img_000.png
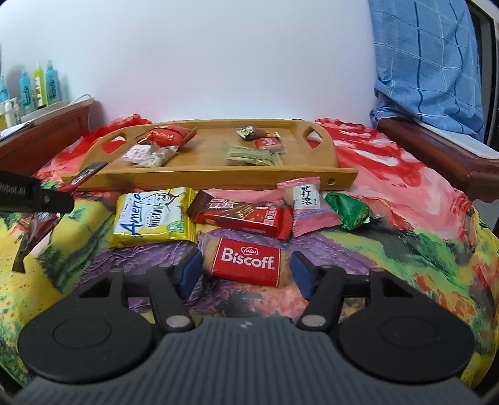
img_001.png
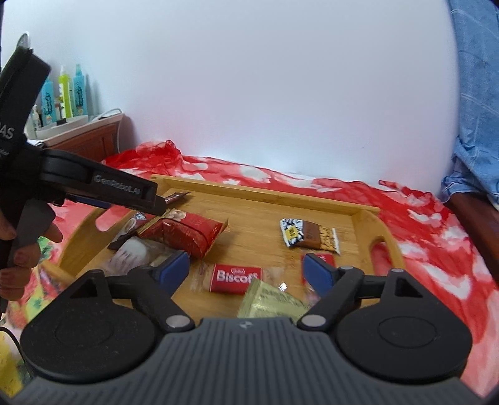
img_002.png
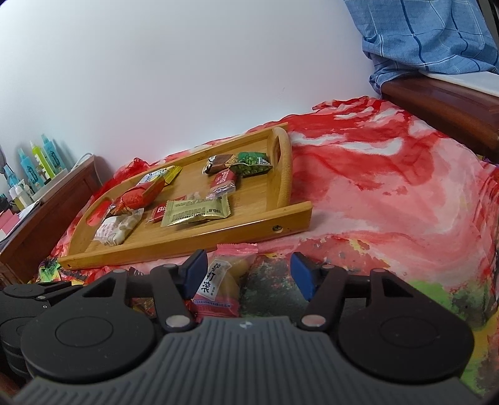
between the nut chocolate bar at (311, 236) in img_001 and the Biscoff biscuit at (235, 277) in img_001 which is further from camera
nut chocolate bar
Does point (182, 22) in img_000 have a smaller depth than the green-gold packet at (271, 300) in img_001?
no
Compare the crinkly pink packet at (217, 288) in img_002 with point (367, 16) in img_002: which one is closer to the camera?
crinkly pink packet at (217, 288) in img_002
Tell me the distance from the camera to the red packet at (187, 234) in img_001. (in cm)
22.9
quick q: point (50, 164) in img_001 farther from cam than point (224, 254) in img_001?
no
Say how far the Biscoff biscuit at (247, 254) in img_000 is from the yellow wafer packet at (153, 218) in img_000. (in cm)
9.2
